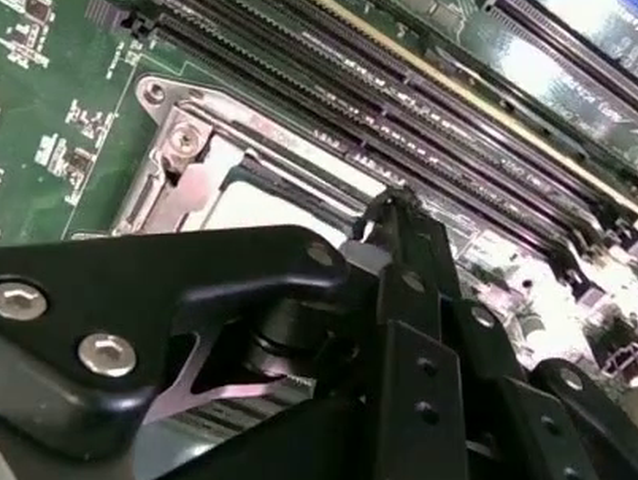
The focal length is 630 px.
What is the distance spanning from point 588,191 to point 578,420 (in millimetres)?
94

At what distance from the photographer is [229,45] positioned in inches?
6.44

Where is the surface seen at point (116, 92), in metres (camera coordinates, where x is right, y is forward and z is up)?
(-0.054, 0.174, 0.039)

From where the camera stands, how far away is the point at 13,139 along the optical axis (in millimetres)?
182

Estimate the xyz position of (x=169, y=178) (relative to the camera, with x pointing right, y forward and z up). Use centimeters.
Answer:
(-4.2, 18.3, 1.7)

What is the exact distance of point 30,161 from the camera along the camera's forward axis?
186 mm

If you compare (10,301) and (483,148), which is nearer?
(10,301)

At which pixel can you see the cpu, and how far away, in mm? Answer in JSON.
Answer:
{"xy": [272, 207], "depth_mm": 181}

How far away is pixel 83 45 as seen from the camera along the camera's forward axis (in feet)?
0.550

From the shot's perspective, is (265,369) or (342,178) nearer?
(265,369)

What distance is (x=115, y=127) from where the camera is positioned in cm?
17.9

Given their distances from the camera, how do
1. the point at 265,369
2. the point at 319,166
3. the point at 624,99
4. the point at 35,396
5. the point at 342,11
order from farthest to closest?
the point at 319,166 > the point at 624,99 > the point at 342,11 > the point at 265,369 > the point at 35,396

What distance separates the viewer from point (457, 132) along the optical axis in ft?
0.569

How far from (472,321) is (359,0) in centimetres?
8.2

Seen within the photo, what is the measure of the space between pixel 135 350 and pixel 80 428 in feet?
0.035

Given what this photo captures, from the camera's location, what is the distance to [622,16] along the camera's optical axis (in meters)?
0.157

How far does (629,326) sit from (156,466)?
0.175 meters

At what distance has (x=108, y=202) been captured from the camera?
192 mm
